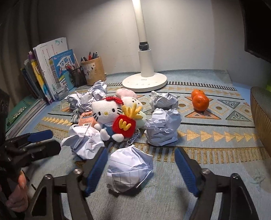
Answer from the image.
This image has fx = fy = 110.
sensor-to-patterned mat near (212, 139) distance: 164 mm
camera depth of the white cat plush near (106, 112): 192 mm
closer to camera (the spot at (194, 33) vs the spot at (189, 177)): the spot at (189, 177)
the spot at (49, 110) distance from lens: 380 mm
